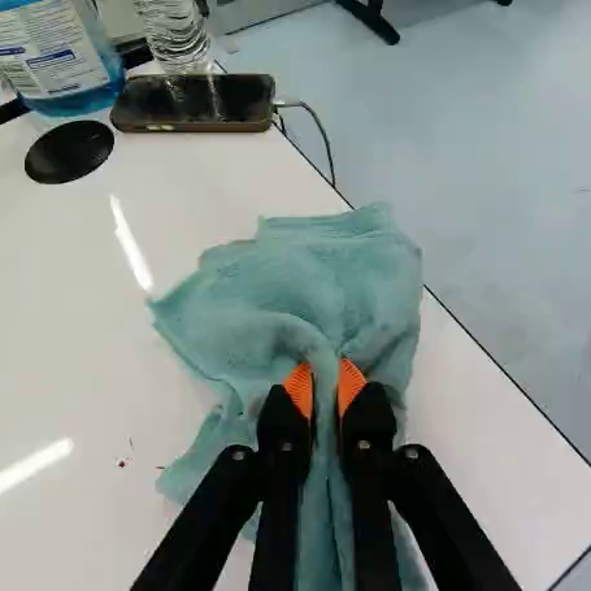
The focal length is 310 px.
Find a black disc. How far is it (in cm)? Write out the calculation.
Pixel: (69, 151)
Edges: (28, 174), (110, 129)
Size in the image = √((110 - 28)² + (174 - 129)²) = 94 px
Physical size ≈ 9.0 cm
Depth = focal length · physical size / size in the image = 310 · 9.0 / 94 = 29.7 cm
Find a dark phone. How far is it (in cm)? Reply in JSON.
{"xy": [194, 103], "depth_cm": 31.7}
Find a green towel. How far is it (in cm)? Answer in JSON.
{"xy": [343, 278], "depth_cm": 17.5}
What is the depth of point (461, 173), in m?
1.361
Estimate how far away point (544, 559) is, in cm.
17.3
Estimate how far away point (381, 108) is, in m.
1.528
